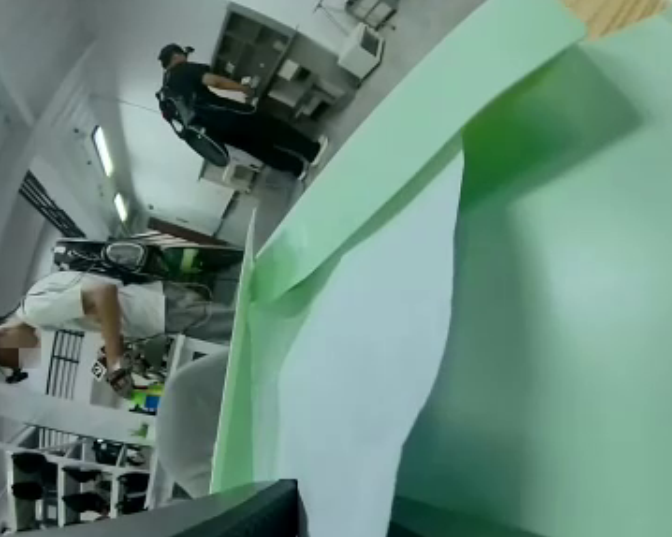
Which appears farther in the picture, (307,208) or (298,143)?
(298,143)

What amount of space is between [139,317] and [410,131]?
4.110ft

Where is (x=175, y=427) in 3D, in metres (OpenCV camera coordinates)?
(-0.357, 0.339, 0.498)

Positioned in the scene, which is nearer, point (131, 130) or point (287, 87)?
point (287, 87)

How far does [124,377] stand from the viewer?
856 mm

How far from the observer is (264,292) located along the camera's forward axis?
0.208 m

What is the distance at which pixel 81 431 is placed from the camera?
1537 mm

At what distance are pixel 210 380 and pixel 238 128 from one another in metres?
2.214

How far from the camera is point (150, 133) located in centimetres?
356.0

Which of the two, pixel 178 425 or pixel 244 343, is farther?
pixel 178 425

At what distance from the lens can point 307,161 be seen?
2587 mm

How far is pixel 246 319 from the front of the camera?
217 millimetres

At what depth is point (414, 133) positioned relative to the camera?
105mm

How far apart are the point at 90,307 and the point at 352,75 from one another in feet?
8.666

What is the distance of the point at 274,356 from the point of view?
0.192m

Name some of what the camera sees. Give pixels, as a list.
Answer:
- folder [611,328]
- sheet [367,362]

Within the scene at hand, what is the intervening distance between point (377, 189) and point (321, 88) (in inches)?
110.36

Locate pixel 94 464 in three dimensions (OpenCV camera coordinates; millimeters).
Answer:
(-1710, 1292, 1255)
